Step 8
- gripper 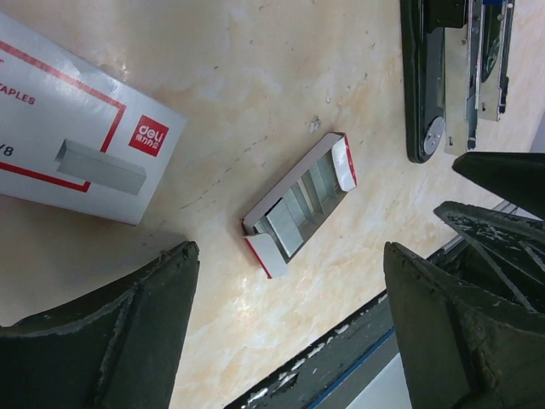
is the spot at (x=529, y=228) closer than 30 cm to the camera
yes
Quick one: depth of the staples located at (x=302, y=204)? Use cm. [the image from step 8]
roughly 18.5 cm
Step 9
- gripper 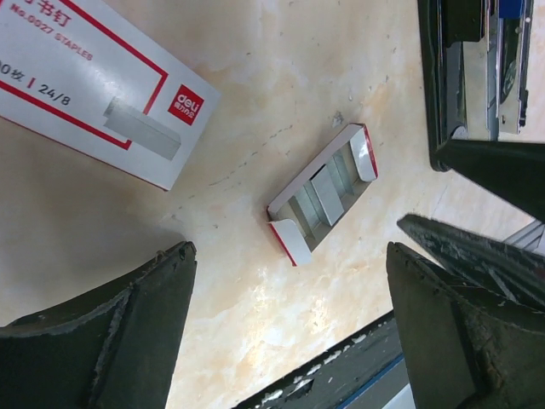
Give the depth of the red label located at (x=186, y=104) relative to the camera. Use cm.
roughly 12.1 cm
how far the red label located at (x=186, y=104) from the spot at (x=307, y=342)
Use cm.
roughly 18.1 cm
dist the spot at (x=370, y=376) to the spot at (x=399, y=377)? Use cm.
roughly 5.9 cm
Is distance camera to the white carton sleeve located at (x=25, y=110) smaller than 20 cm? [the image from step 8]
yes
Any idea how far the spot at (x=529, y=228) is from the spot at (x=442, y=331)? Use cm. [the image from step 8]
roughly 8.0 cm
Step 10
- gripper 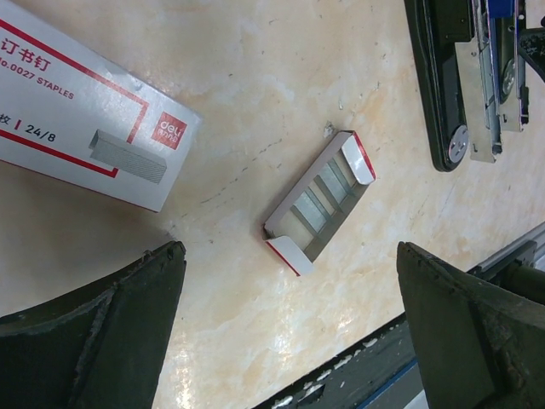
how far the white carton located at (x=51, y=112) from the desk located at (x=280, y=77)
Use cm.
roughly 9.3 cm
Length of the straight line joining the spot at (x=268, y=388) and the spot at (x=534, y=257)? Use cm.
roughly 49.3 cm
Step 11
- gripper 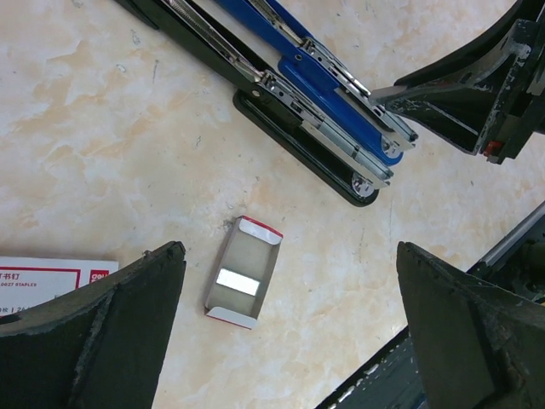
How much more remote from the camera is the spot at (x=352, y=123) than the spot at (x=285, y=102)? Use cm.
roughly 6.1 cm
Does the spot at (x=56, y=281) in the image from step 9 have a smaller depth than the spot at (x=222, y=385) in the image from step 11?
yes
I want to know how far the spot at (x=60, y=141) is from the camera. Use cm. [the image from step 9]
roughly 10.1 cm
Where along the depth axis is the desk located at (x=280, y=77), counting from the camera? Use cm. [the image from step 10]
roughly 16.3 cm
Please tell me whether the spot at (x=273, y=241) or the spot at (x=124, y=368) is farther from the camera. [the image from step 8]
the spot at (x=273, y=241)
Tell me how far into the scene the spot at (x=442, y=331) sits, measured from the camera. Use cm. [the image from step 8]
roughly 9.1 cm
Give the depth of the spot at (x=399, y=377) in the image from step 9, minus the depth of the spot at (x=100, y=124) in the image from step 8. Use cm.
26.9 cm
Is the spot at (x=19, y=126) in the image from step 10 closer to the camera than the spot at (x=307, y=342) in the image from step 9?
yes
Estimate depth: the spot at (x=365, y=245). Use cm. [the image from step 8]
roughly 27.5 cm
